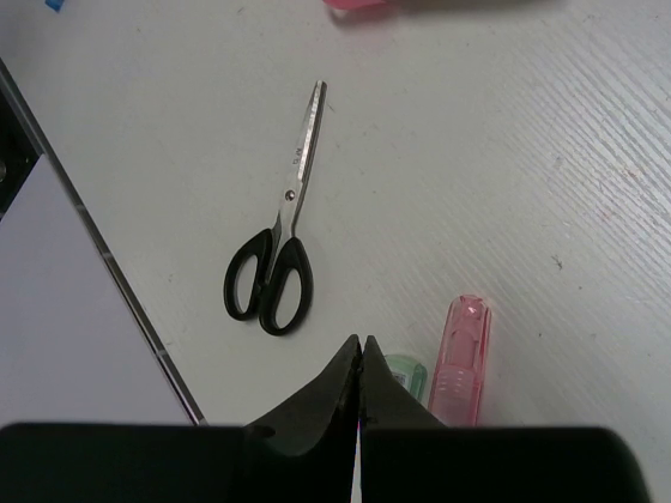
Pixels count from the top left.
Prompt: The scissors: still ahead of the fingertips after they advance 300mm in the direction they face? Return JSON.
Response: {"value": false}

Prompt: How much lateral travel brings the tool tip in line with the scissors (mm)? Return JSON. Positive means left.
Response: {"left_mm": 59}

